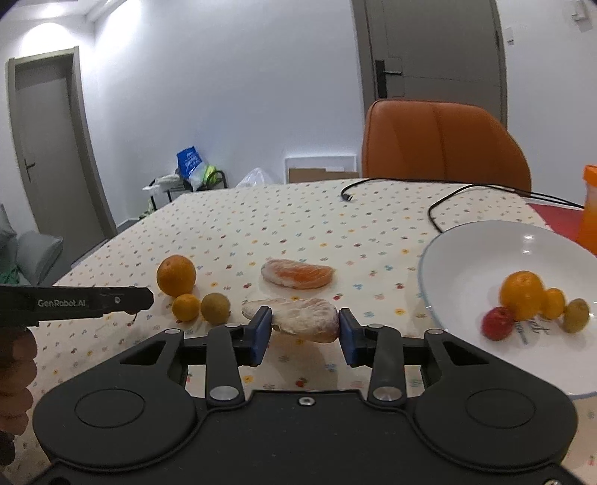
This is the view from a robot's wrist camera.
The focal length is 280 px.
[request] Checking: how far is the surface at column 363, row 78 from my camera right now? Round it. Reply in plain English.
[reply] The surface at column 363, row 78 is at a depth of 137 cm.
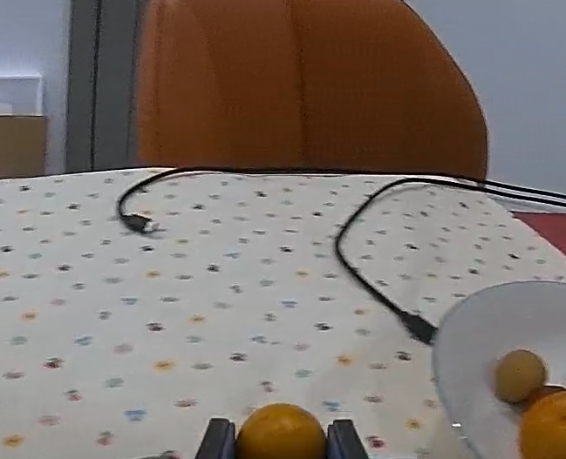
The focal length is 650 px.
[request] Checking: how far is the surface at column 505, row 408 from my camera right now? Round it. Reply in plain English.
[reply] The surface at column 505, row 408 is at a depth of 29 cm.
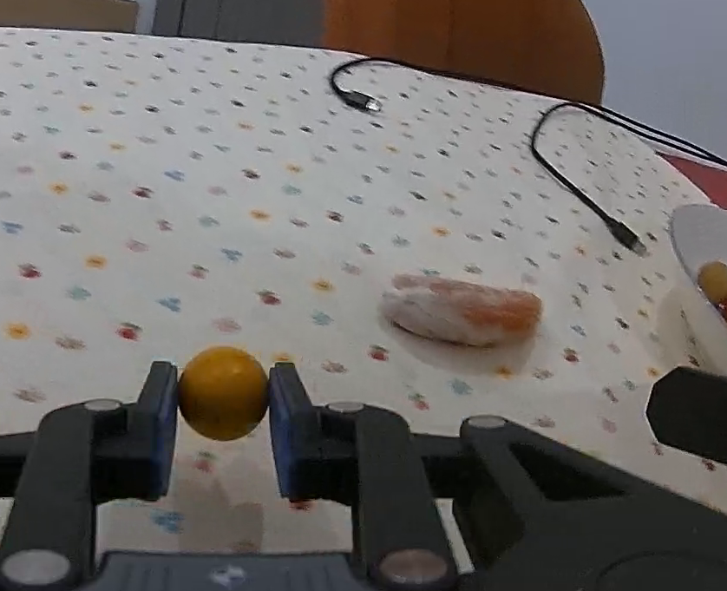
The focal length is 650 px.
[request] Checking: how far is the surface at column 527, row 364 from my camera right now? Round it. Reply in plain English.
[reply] The surface at column 527, row 364 is at a depth of 26 cm.
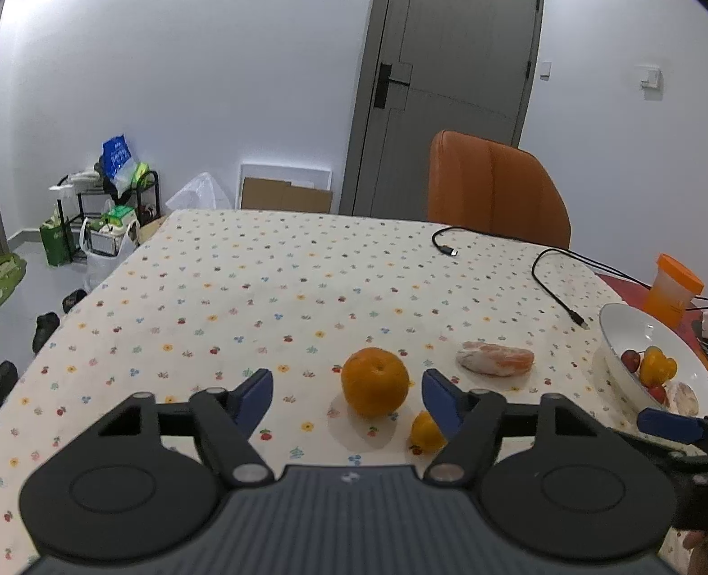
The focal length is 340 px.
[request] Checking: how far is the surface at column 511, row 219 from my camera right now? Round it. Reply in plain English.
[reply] The surface at column 511, row 219 is at a depth of 72 cm.
